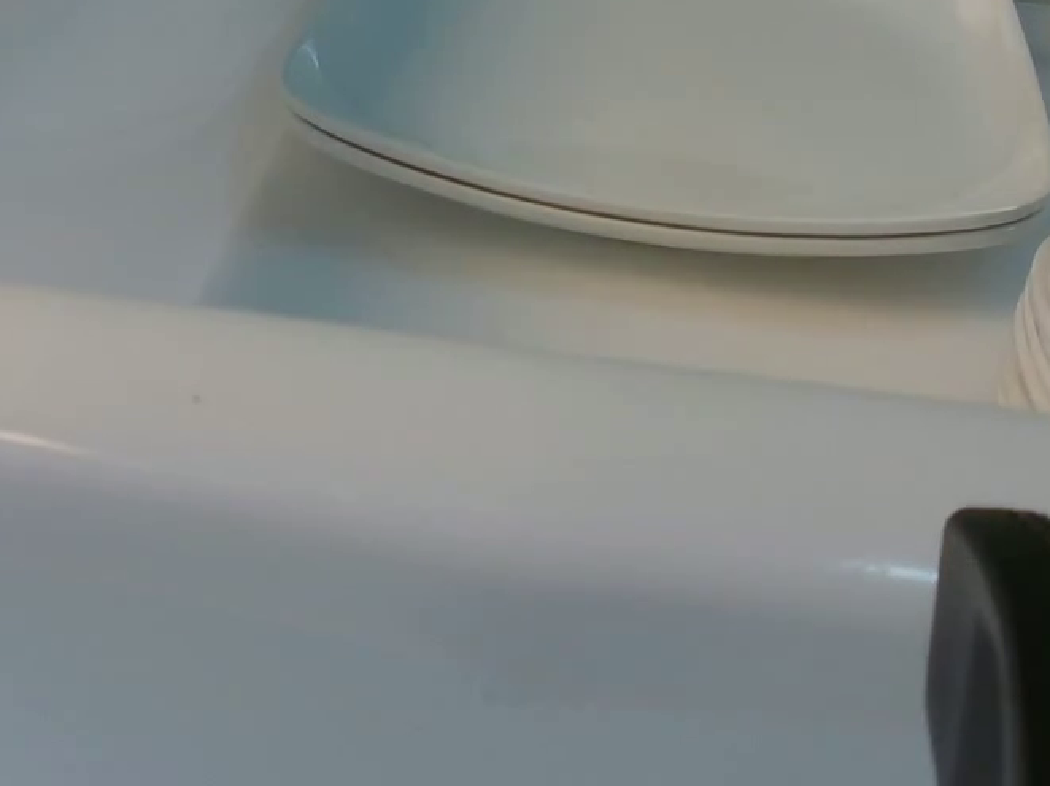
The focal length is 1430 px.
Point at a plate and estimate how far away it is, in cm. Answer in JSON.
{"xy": [625, 57], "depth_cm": 51.9}
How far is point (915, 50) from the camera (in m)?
0.522
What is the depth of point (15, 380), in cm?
15.8
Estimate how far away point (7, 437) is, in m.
0.150
